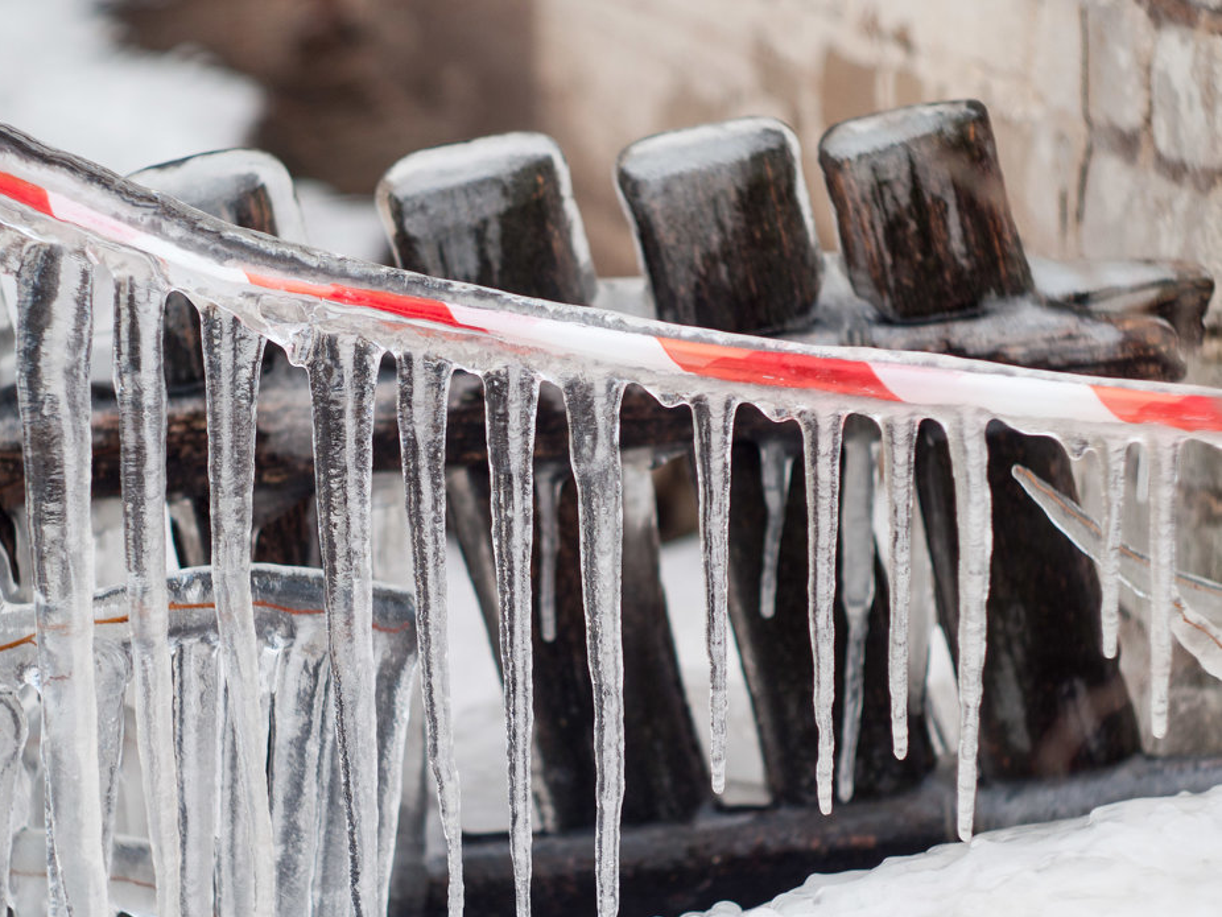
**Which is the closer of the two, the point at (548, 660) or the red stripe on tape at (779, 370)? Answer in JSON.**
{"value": "red stripe on tape at (779, 370)"}

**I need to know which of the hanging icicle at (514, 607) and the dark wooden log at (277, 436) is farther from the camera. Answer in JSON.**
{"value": "dark wooden log"}

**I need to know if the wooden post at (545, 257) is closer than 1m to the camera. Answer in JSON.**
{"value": false}

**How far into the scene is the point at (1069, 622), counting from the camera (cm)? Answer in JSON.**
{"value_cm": 160.1}

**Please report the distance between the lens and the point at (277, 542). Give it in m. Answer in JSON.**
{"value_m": 1.546}

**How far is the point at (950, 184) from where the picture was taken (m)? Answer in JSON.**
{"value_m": 1.473}

